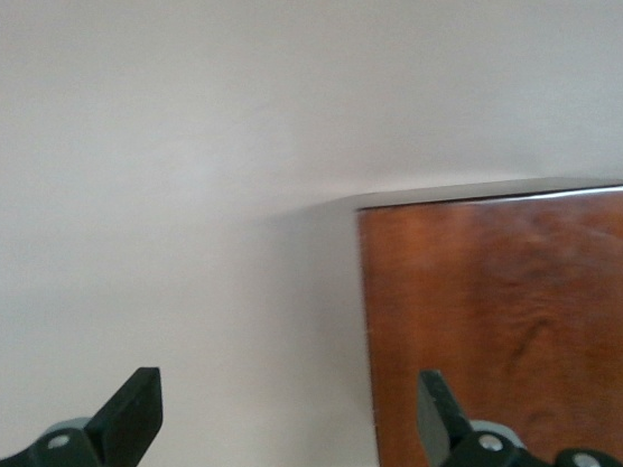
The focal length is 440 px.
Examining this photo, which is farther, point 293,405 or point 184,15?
point 293,405

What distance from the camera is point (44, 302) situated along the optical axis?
66.7cm

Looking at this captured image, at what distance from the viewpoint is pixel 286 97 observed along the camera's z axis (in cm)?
58.9

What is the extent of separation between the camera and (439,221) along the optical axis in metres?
0.38

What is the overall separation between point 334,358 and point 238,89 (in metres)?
0.41

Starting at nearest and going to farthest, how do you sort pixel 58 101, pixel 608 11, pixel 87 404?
pixel 608 11
pixel 58 101
pixel 87 404

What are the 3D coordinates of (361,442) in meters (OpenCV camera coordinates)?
(0.075, 0.316, 0.654)

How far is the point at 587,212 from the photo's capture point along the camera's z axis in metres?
0.37

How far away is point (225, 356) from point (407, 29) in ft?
1.73

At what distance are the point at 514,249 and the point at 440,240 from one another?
0.07 metres

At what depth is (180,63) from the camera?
1.954 ft

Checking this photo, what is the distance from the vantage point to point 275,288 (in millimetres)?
630

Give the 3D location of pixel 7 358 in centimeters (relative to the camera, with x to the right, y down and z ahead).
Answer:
(-48.0, 19.8, 68.6)

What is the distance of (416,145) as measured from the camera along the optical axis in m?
0.58

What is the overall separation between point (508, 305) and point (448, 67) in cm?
33.3

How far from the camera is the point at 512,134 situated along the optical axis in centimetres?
57.0

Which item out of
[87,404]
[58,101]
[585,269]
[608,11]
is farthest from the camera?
[87,404]

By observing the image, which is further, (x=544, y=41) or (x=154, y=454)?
(x=154, y=454)

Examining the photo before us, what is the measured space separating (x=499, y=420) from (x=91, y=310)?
0.57 meters

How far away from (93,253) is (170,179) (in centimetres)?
16.6

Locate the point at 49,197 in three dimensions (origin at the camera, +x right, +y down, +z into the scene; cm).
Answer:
(-38.7, -5.3, 64.1)

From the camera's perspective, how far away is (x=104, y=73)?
1.992ft

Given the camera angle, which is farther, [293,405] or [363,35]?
[293,405]
